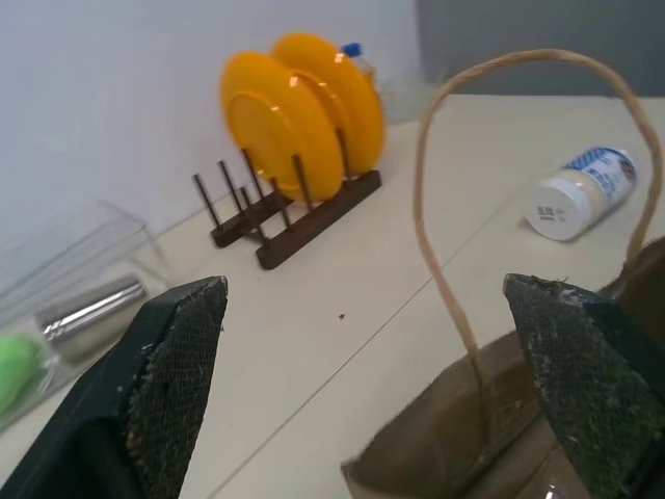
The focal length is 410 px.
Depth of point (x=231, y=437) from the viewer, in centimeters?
29.6 cm
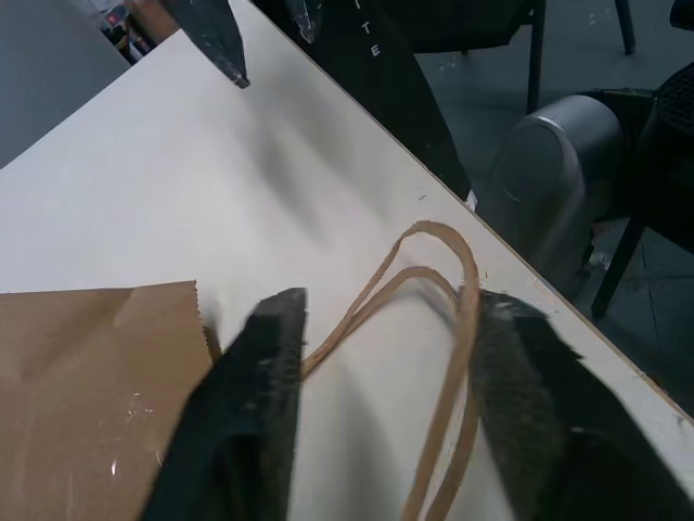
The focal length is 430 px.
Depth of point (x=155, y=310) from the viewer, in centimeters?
16.2 cm
